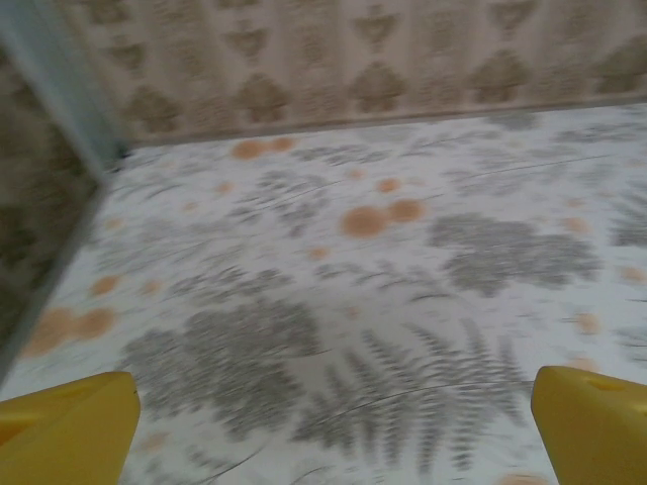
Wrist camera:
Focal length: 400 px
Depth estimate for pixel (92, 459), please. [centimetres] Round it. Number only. 8
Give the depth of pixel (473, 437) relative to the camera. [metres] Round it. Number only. 0.24
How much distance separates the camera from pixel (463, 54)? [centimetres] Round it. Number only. 44
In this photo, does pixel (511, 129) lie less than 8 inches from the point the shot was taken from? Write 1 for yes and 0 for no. 0
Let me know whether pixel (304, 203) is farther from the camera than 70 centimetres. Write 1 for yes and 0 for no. 0
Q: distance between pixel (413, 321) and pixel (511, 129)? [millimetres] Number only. 269
